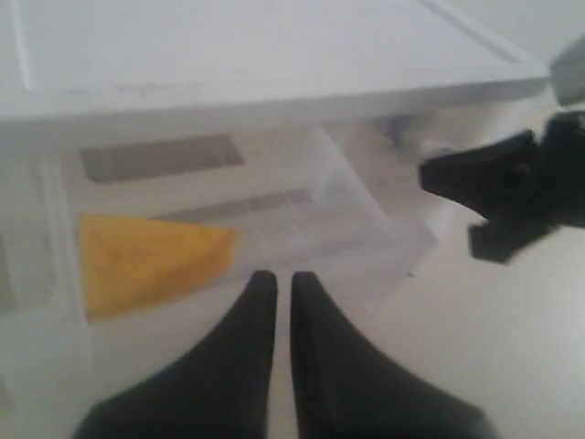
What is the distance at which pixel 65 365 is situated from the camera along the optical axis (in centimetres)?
32.1

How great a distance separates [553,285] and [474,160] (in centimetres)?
27.9

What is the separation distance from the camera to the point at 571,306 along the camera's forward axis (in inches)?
18.88

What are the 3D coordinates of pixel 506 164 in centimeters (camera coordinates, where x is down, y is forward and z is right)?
(-2.2, 29.0, 13.8)

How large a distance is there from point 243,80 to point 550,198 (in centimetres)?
18.6

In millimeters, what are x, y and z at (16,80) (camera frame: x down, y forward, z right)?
(-49, 185, -112)

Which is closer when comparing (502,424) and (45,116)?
(45,116)

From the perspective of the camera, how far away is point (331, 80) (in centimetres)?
24.4

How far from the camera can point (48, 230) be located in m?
0.252

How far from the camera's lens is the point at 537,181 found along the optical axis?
0.866 feet

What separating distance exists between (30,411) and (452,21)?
1.422 feet

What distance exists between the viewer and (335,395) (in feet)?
0.196

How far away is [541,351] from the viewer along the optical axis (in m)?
0.429

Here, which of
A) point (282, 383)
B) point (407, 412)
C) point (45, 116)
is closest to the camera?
point (407, 412)

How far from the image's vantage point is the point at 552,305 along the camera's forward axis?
0.475 m

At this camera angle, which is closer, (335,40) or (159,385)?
(159,385)

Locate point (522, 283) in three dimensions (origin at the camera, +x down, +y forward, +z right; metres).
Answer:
(0.091, 0.490, 0.250)

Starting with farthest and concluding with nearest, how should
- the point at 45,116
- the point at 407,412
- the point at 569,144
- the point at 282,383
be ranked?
the point at 282,383 → the point at 569,144 → the point at 45,116 → the point at 407,412

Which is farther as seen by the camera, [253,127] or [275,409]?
[275,409]

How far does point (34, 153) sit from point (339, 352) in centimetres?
16.1

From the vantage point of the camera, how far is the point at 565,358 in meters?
0.429

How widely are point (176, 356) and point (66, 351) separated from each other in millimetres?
77

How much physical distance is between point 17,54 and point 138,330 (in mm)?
222
